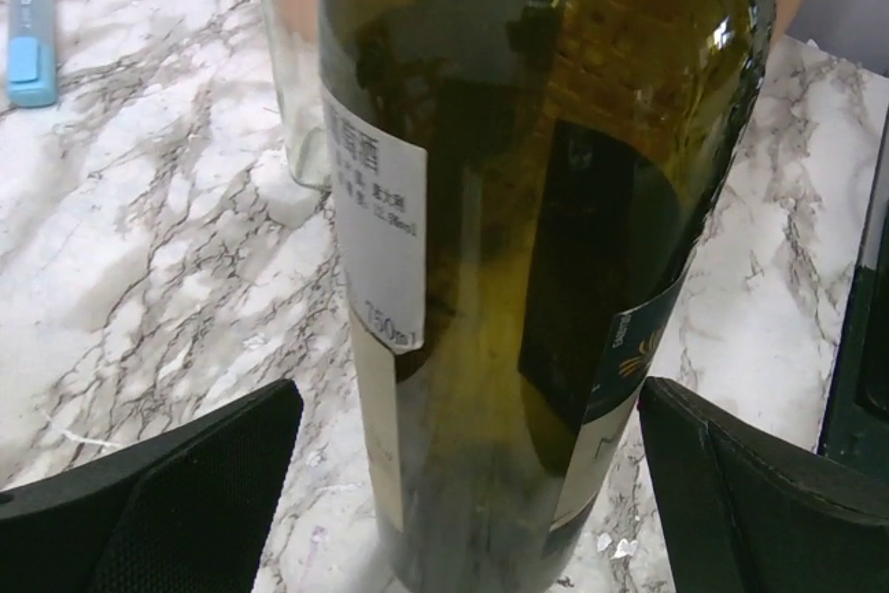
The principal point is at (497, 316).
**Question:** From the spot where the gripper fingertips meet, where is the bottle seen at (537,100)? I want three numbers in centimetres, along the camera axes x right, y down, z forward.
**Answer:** (1.3, -4.7, -7.2)

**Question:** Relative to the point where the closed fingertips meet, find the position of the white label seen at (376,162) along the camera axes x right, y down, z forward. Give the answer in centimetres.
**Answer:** (-1.1, -4.2, -6.0)

